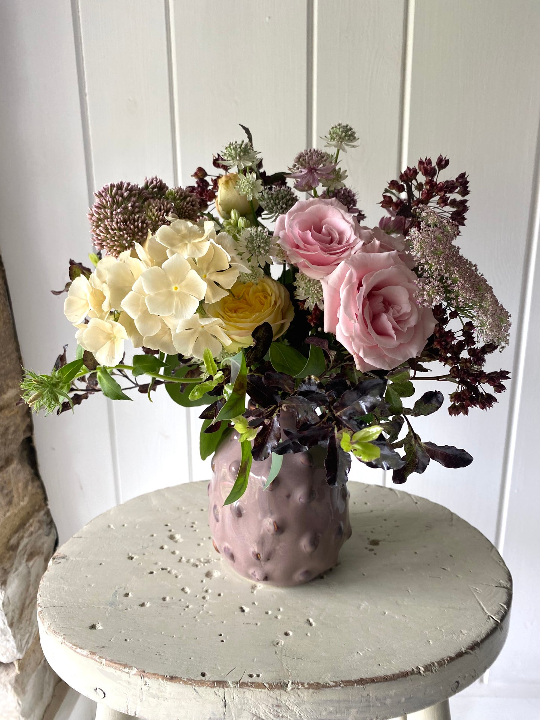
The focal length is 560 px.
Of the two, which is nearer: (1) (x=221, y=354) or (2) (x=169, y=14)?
(1) (x=221, y=354)

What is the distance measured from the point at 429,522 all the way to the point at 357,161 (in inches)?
22.5

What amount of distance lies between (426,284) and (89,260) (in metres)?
0.69

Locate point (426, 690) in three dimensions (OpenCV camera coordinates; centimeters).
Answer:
(14, 30, 50)

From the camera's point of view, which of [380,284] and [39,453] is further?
[39,453]

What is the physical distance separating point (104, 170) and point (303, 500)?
669mm

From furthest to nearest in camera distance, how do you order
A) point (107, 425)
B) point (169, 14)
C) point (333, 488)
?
point (107, 425) → point (169, 14) → point (333, 488)

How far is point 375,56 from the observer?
87 centimetres

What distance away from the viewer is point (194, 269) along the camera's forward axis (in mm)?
477

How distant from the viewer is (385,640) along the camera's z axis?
0.55 metres

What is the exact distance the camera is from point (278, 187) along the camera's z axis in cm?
58

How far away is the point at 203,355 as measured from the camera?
0.49 metres

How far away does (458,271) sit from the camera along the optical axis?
476mm

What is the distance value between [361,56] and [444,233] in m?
0.53

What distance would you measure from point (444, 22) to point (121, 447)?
91 cm

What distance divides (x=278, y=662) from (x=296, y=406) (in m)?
0.24

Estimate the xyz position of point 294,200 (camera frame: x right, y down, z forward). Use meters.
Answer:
(0.02, -0.16, 0.56)

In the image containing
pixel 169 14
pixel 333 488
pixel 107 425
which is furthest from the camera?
pixel 107 425

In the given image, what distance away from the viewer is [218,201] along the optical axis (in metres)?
0.55

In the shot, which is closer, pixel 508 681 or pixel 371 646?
pixel 371 646

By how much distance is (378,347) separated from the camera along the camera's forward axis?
0.47m

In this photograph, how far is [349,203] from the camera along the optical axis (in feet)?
1.92

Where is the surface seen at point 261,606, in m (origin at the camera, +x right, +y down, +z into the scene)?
(-0.01, 0.27, 0.61)
